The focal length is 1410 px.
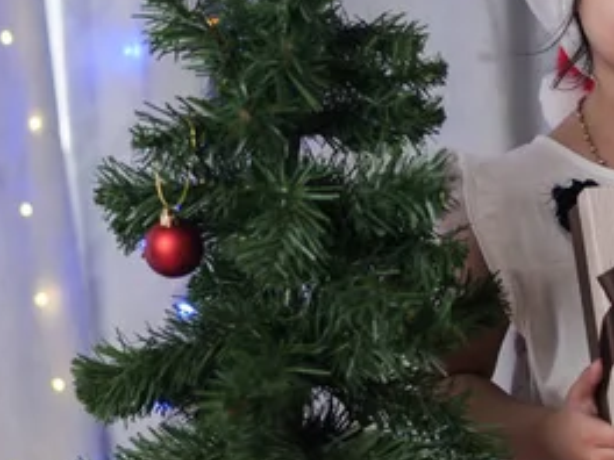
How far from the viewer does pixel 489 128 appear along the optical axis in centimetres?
203

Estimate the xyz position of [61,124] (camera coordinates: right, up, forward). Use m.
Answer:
(-0.35, 0.15, 2.03)

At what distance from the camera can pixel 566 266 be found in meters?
1.19

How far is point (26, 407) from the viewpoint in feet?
6.53

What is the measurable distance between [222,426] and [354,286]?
11 centimetres

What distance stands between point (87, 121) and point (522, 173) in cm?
90

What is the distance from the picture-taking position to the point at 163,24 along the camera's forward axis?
90 cm

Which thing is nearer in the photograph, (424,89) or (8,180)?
(424,89)

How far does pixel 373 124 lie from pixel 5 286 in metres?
1.20

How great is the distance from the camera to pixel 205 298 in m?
0.90

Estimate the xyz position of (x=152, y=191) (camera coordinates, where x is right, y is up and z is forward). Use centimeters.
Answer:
(-10, 2, 90)

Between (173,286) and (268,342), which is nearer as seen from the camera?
(268,342)

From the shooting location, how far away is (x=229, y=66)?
88 cm

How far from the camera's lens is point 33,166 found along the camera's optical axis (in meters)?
1.96

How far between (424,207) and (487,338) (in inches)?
16.3

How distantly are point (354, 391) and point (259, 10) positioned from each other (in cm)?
24

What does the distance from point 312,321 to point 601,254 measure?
0.25 m

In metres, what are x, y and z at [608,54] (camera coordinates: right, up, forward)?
(0.26, 0.15, 1.19)

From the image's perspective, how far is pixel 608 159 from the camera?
4.03 ft

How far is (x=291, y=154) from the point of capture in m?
0.88
